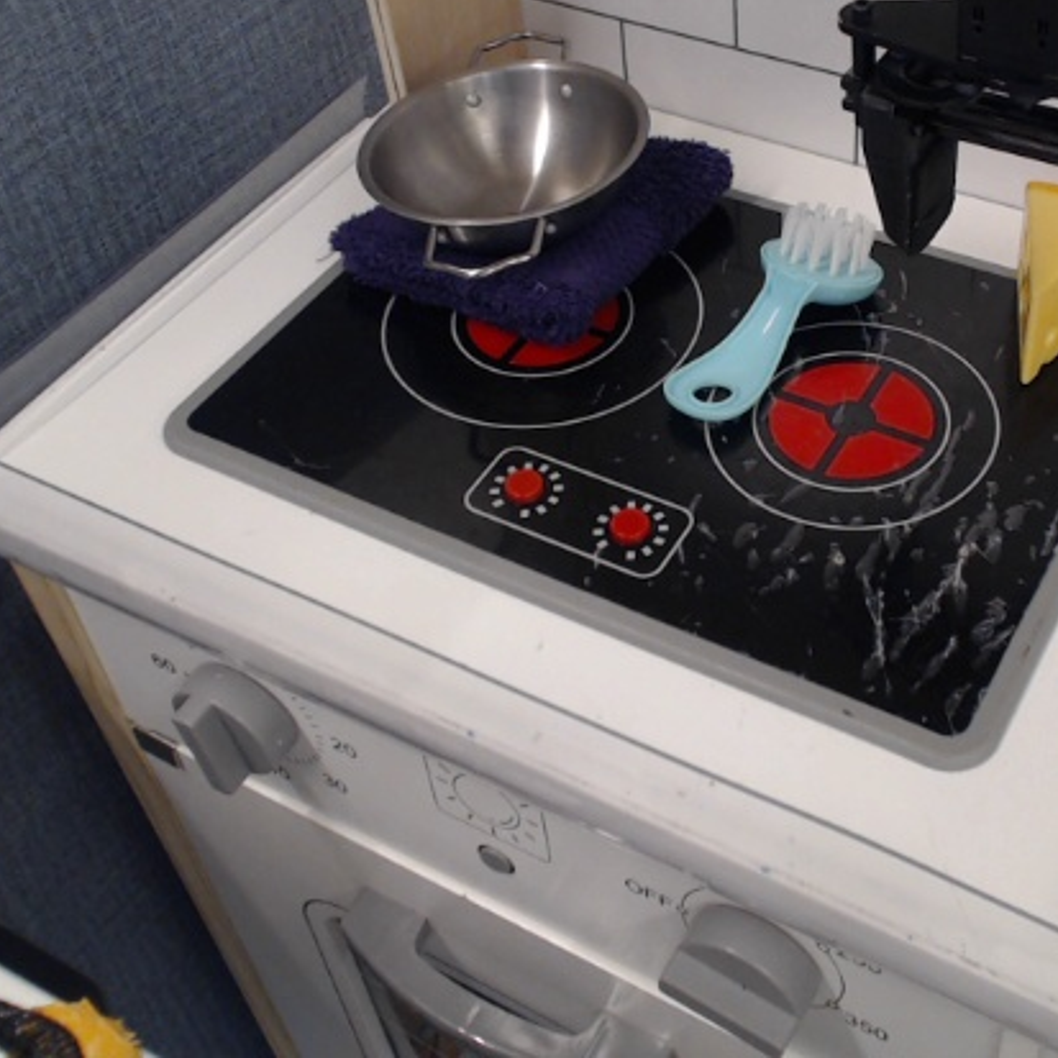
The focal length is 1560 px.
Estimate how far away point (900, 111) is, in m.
0.401
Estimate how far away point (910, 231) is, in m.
0.428
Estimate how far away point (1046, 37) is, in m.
0.363
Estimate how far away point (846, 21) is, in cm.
39.9
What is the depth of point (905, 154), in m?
0.408
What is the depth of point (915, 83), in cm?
40.5
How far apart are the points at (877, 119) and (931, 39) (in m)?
0.025
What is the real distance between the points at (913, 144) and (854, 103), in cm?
2.3
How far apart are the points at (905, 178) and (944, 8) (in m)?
0.044
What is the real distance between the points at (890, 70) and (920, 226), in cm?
4.8
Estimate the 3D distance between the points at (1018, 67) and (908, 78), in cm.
3.7
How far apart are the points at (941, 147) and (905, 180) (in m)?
0.019
